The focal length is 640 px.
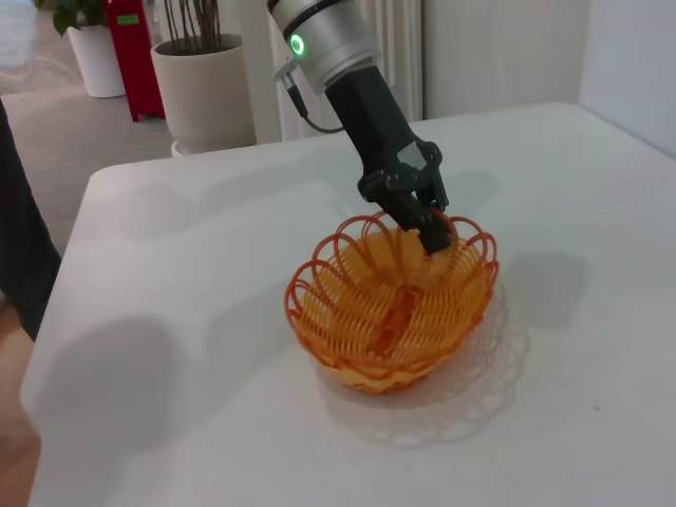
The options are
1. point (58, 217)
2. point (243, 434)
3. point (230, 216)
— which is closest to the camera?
point (243, 434)

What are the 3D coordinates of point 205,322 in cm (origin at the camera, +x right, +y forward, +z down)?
(-10.1, 46.3, 4.9)

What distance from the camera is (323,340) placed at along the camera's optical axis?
41.4 cm

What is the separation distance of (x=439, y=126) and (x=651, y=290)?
38.6 cm

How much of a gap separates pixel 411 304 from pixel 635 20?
1.490 feet

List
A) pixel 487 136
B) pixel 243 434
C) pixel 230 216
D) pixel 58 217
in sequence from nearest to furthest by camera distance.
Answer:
pixel 243 434
pixel 230 216
pixel 487 136
pixel 58 217

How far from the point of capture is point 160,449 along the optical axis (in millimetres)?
361

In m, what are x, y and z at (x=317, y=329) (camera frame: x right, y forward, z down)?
(-0.018, 0.424, 0.049)

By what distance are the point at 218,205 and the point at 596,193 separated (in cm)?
35.8

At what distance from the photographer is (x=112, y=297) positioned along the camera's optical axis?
50.4 cm

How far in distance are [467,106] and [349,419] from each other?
134.7cm

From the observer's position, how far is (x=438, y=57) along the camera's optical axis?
1749 mm

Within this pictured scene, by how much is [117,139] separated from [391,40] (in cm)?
154.7

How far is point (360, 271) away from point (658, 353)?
201 millimetres

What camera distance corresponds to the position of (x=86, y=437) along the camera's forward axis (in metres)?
0.375

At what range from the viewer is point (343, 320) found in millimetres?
435

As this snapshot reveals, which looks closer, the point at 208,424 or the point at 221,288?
the point at 208,424

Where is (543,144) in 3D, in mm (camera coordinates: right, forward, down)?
(217, 702, -121)

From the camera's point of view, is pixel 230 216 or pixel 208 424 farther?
pixel 230 216

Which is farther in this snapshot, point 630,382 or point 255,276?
point 255,276

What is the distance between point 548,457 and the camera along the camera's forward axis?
33.3 centimetres

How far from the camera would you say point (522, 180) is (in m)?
0.627

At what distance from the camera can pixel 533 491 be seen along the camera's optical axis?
31.6 centimetres
